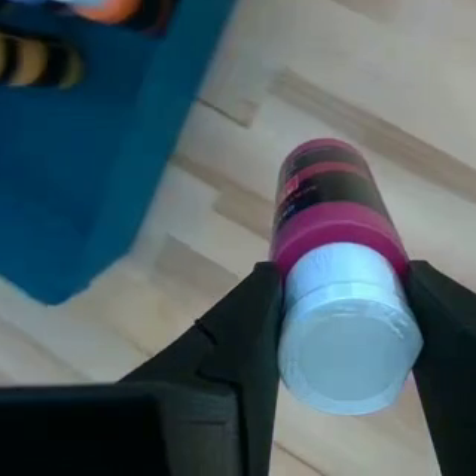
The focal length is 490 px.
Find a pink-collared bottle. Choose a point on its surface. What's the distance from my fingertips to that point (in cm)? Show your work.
Where the fingertips would meet: at (355, 287), depth ≈ 10.9 cm
Pink-collared bottle: at (350, 339), depth ≈ 8.9 cm
Ahead = object depth - fingertip depth = 8.9 - 10.9 = -2.0 cm
Right of the fingertips ≈ -0.3 cm
Down from the fingertips ≈ 0.6 cm
Distance = √(ahead² + right² + down²) = √((-2.0)² + (-0.3)² + 0.6²) = 2.1 cm
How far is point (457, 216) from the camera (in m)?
0.28
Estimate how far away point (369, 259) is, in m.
0.10
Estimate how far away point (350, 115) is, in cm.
28.2
